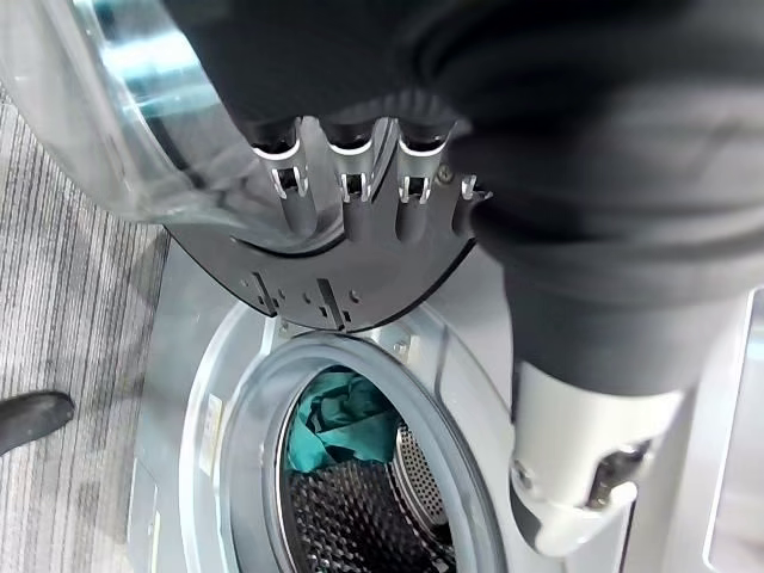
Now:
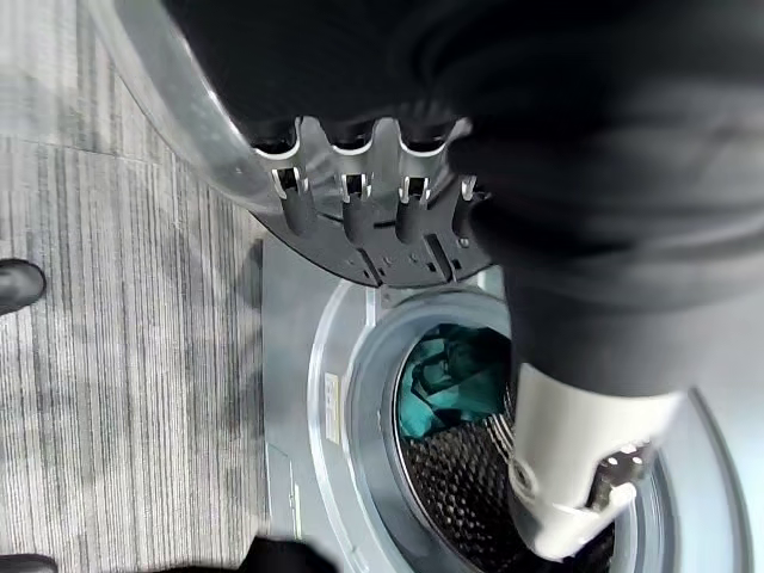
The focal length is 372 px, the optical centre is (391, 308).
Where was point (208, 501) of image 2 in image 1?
[52, 518]
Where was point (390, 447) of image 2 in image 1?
[268, 480]
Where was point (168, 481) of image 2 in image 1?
[4, 491]
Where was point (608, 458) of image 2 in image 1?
on the gripper
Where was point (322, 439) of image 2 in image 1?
[194, 464]
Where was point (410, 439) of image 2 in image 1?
[295, 473]
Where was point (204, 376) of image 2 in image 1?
[70, 374]
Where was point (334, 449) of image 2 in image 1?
[204, 476]
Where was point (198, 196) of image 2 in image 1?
hidden
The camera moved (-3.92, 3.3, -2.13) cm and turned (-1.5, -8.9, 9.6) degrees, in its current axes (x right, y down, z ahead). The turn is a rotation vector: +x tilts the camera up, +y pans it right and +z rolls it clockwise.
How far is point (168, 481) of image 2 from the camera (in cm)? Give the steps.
Match in image 1: (4, 491)
Lens distortion: too large to triangulate
Depth ≈ 56.9 cm
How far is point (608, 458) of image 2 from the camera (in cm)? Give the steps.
Match in image 1: it moves with the camera, so can't triangulate
Depth ≈ 7.6 cm
